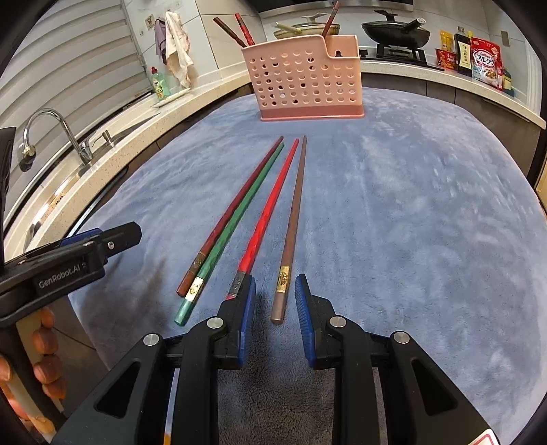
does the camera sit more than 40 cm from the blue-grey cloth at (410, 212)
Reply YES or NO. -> NO.
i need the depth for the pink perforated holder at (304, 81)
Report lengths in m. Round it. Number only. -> 0.27
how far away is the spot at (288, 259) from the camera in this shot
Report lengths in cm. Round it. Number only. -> 15
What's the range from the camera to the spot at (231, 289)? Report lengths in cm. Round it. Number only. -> 14
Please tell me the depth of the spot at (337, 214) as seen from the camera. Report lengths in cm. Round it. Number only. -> 17
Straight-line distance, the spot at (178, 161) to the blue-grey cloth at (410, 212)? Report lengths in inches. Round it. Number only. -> 13
